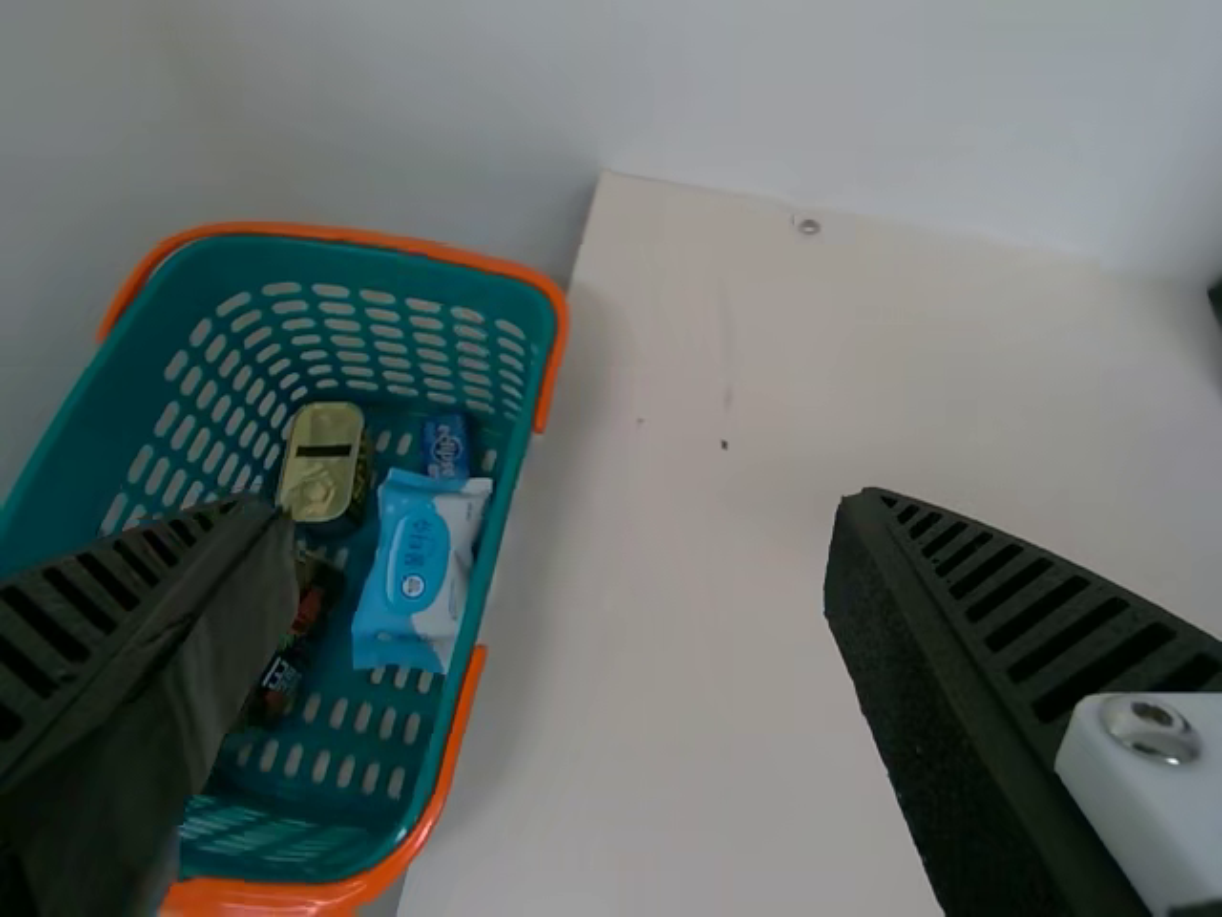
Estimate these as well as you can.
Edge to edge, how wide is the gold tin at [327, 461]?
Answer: 6.2 cm.
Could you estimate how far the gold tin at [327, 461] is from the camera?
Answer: 57.3 cm.
